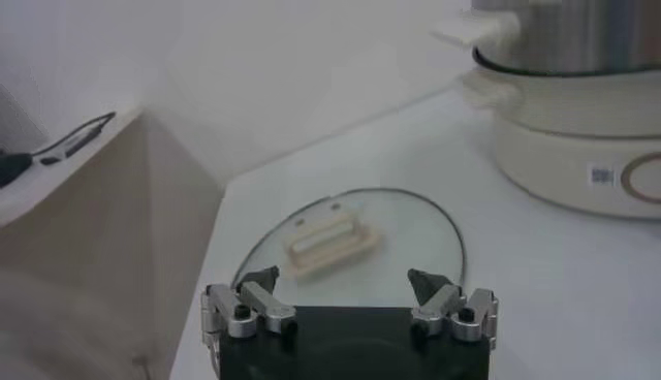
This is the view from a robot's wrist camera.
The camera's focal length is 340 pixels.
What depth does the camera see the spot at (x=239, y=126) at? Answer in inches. Looks like 26.3 in.
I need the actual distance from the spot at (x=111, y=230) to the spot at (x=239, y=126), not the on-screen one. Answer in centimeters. roughly 38.9 cm
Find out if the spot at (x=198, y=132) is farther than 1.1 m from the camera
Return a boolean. false
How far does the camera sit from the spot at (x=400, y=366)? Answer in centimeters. Approximately 12.8 cm.
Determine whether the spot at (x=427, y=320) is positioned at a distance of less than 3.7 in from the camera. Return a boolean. false
